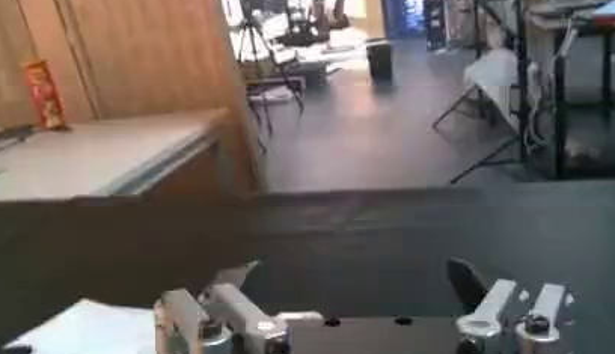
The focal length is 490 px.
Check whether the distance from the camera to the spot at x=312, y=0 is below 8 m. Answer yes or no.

Yes

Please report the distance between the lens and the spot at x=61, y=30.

1584 mm.

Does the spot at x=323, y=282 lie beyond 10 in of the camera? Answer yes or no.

Yes

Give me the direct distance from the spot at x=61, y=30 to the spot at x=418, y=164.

My estimate is 2016 mm.

